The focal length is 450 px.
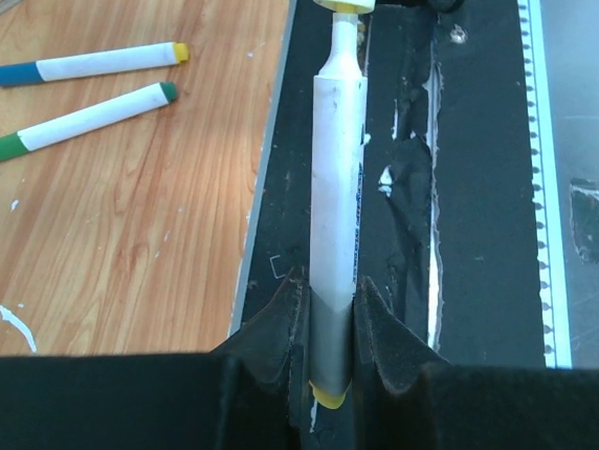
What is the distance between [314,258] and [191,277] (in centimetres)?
14.0

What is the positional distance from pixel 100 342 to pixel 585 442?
24.0cm

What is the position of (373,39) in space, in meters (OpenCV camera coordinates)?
(0.048, -0.119, 0.287)

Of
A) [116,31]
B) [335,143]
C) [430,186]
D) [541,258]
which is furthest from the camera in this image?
[116,31]

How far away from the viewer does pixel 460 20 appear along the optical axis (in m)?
0.280

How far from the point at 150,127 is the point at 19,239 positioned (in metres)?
0.095

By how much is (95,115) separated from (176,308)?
0.128m

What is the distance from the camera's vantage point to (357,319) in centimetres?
10.2

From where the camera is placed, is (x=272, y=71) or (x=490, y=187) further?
(x=272, y=71)

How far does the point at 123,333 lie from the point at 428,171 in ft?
0.594

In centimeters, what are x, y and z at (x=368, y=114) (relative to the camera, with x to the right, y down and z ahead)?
(4.1, -6.5, 26.6)

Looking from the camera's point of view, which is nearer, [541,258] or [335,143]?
[335,143]

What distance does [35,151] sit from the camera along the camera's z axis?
28.1 centimetres

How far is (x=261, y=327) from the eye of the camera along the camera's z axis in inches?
3.76

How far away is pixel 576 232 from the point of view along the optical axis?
0.728ft

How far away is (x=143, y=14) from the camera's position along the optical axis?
12.38 inches

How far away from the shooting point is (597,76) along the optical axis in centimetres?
25.5

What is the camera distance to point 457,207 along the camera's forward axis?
0.234 m

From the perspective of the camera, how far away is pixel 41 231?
10.26 inches

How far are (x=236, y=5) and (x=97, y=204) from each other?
0.525 ft

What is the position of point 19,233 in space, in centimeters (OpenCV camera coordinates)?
(-15.4, 0.5, 26.2)

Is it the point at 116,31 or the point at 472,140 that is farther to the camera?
the point at 116,31

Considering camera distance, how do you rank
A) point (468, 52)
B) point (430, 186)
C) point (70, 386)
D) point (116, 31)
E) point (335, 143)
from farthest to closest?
1. point (116, 31)
2. point (468, 52)
3. point (430, 186)
4. point (335, 143)
5. point (70, 386)
